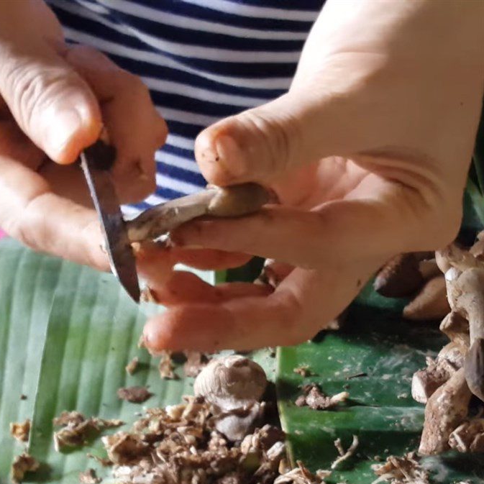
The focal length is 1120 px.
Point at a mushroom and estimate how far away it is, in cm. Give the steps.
Pixel: (198, 208)
Endpoints: (128, 229), (267, 191)
Apparent span = sqrt((267 - 128)^2 + (229 - 191)^2) = 144 px
Physical span ≈ 5.8 cm
Depth = focal length * physical span / apparent span = 1120 * 5.8 / 144 = 45.1 cm
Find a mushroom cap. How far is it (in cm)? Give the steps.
Pixel: (231, 382)
Endpoints: (194, 385), (265, 379)
Apparent span = sqrt((265 - 194)^2 + (385 - 379)^2) = 71 px
Physical span ≈ 4.1 cm
Depth = focal length * physical span / apparent span = 1120 * 4.1 / 71 = 64.7 cm
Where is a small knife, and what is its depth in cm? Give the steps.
Pixel: (111, 213)
Endpoints: (93, 144), (135, 301)
Apparent span = sqrt((135 - 93)^2 + (301 - 144)^2) = 163 px
Physical span ≈ 6.6 cm
Depth = focal length * physical span / apparent span = 1120 * 6.6 / 163 = 45.3 cm
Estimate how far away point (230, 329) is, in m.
0.508
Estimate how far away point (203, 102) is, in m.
0.695
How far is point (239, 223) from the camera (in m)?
0.464
